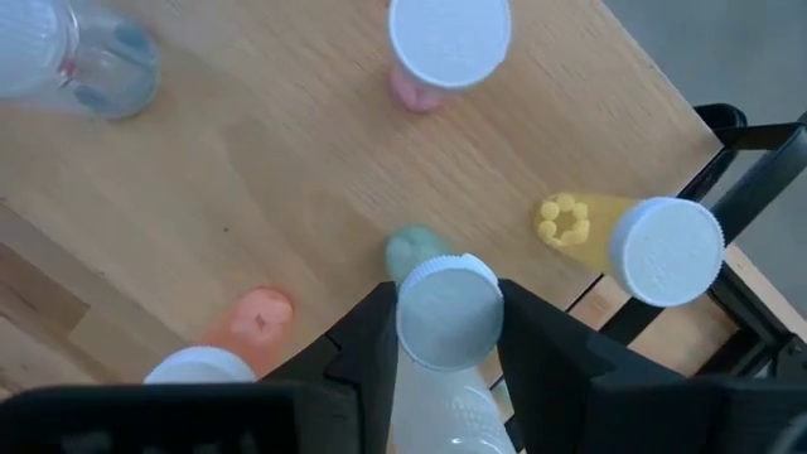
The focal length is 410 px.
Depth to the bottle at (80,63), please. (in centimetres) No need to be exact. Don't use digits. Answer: Eleven centimetres.
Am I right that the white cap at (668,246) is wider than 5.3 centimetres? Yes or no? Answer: No.
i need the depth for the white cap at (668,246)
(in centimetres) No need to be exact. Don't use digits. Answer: Ten centimetres.
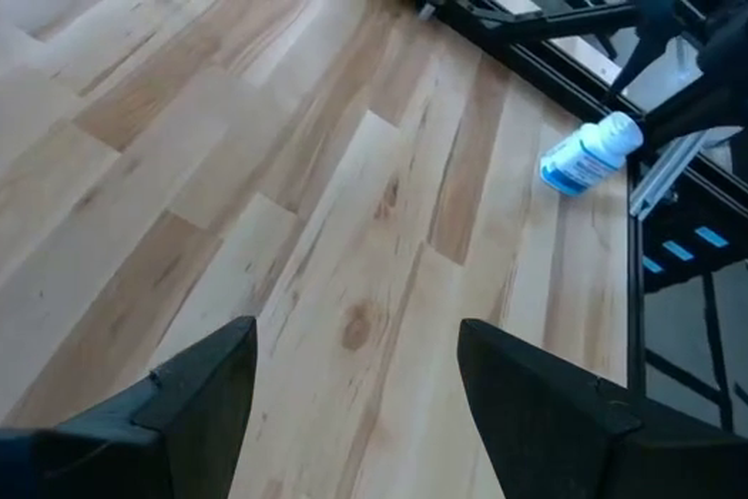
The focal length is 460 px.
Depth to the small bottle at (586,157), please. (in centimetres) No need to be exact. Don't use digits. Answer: Forty-four centimetres.
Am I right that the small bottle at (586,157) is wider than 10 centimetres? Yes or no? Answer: No.
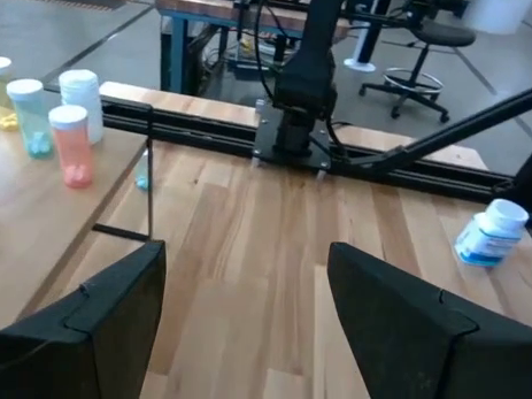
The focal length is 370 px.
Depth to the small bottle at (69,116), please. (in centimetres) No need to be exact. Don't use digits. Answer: Twenty-seven centimetres.
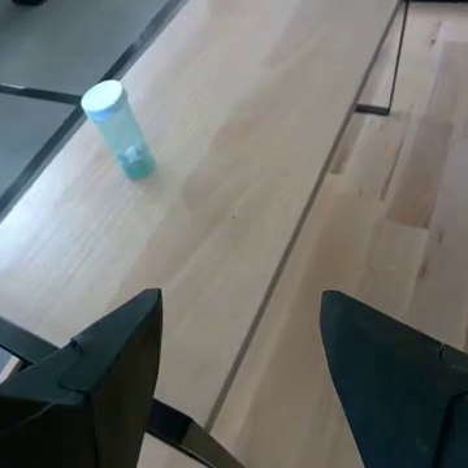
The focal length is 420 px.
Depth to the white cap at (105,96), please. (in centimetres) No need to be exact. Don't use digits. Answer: Twenty-four centimetres.
